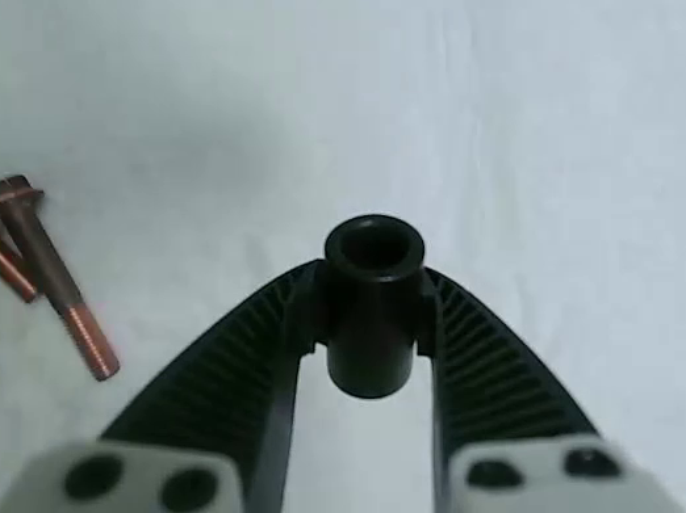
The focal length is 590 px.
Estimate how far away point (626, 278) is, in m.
0.205
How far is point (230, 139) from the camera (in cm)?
20.6
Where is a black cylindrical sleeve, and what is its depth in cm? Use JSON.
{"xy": [373, 343], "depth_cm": 12.6}
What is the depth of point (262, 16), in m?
0.201
